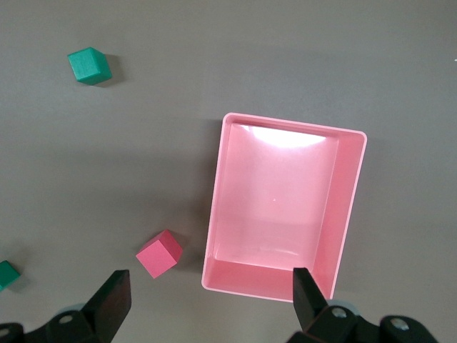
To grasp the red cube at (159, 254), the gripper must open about 79 mm.
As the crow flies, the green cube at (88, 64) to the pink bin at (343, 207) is 529 mm.
